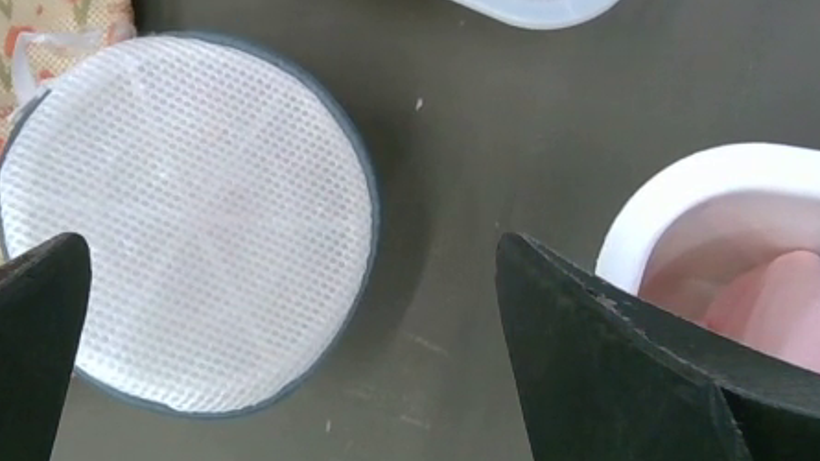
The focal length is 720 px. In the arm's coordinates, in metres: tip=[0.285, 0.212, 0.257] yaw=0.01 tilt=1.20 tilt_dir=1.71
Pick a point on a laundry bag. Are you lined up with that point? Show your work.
Laundry bag: pixel (212, 179)
Going straight down, the gripper lands at: (443, 324)
Gap right in the picture ≈ -0.080 m
Gap up in the picture ≈ 0.055 m
Picture right, in the arm's axes = (cos(yaw), sin(yaw)) = (cos(0.01), sin(0.01)) = (1.000, 0.010)
Picture up, in the arm's axes = (-sin(yaw), cos(yaw)) = (-0.010, 1.000)
Move = gap right × picture right + gap up × picture up = -0.080 × (1.000, 0.010) + 0.055 × (-0.010, 1.000) = (-0.081, 0.054) m
New position = tip + move = (0.285, 0.212) + (-0.081, 0.054) = (0.204, 0.266) m
Length of the move = √((-0.081)² + 0.054²) = 0.097 m
Lined up (within 0.02 m)? 0.097 ≥ 0.02, so no
